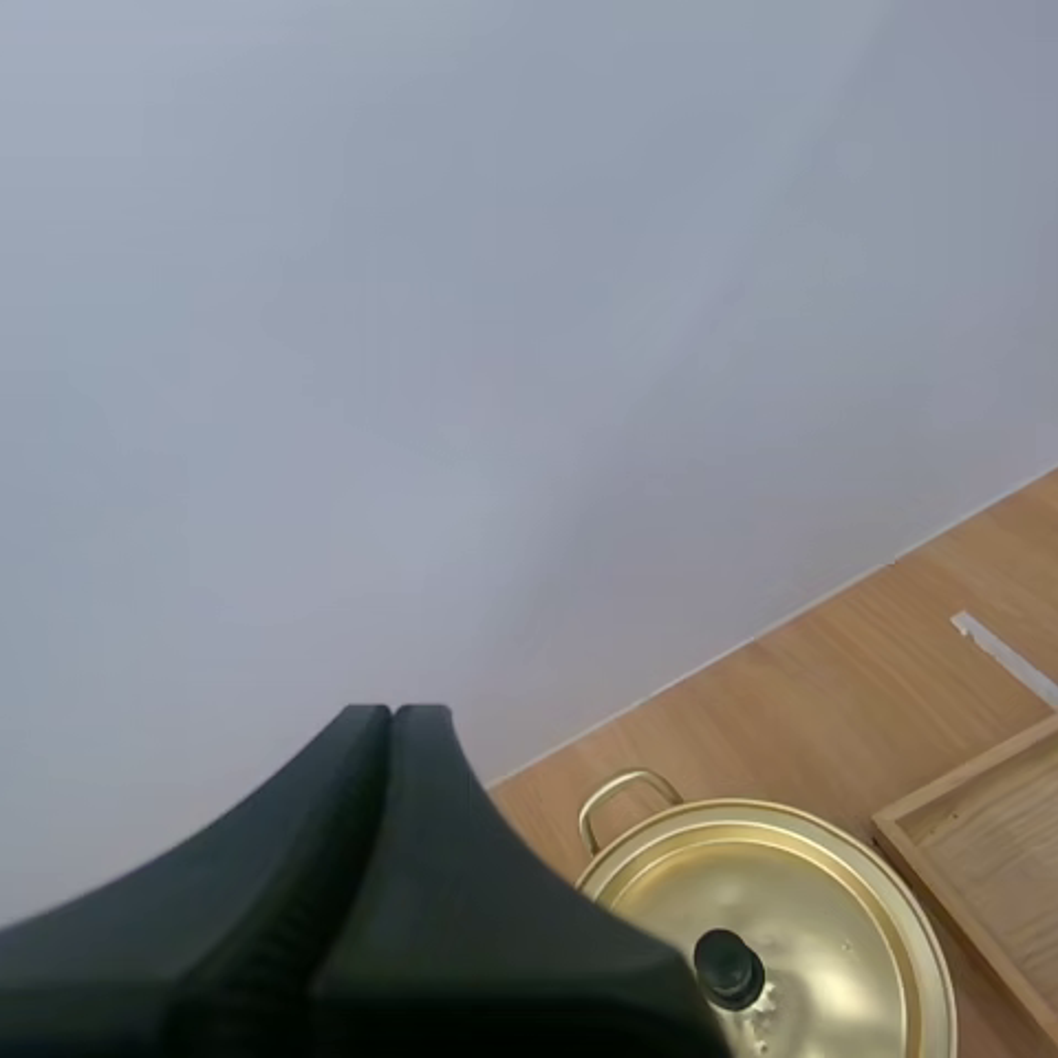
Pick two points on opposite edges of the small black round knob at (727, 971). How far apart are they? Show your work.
True size ~ 3.4 cm
Edge pixels: (698, 941), (755, 999)
Size in pixels = sqrt((755 - 698)**2 + (999 - 941)**2) = 81 px
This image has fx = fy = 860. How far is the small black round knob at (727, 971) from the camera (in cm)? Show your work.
Depth = focal length * true size / size in pixels = 860 * 3.4 / 81 = 36.1 cm
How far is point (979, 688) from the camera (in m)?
0.490
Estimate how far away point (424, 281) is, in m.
0.362
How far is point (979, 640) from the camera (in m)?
0.511
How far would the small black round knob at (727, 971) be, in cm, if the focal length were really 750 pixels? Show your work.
Depth = focal length * true size / size in pixels = 750 * 3.4 / 81 = 31.5 cm
